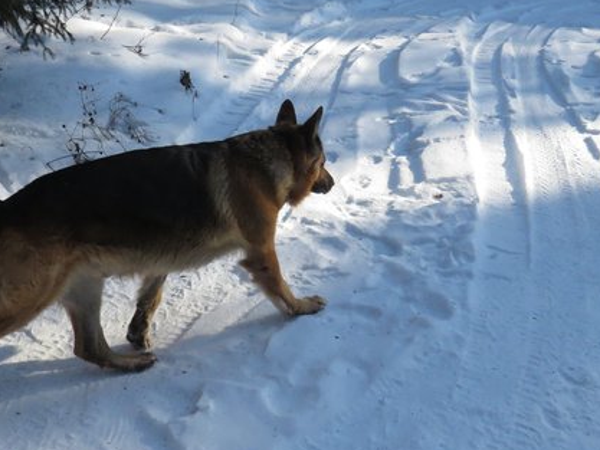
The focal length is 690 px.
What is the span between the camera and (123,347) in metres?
4.54

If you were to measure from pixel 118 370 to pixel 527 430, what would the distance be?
7.73 feet

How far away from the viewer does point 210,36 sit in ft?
31.9

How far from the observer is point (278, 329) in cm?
453

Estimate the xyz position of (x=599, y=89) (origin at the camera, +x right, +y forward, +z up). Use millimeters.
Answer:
(3452, 8283, 1566)

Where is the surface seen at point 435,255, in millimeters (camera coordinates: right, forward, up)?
(1002, 5233, -225)

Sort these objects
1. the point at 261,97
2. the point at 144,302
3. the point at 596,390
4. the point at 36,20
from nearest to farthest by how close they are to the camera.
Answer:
the point at 596,390, the point at 144,302, the point at 36,20, the point at 261,97

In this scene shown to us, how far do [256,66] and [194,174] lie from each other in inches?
202

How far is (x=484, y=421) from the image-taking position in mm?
3653

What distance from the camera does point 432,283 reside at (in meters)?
4.85

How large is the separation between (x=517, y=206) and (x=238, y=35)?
5591 millimetres

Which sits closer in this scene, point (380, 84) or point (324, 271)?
point (324, 271)

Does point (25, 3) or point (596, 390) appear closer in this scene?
point (596, 390)

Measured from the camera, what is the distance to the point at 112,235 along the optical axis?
12.7ft

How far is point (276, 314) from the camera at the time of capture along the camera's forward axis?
475cm

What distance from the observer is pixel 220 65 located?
351 inches

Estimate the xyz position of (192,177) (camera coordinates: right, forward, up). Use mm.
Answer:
(-670, 4244, 294)

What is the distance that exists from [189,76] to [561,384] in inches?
225

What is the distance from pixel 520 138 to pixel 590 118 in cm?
101

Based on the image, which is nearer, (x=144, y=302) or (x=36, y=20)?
(x=144, y=302)

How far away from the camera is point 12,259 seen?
3646 mm

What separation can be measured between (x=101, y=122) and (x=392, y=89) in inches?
138

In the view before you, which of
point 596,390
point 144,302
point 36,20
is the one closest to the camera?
point 596,390
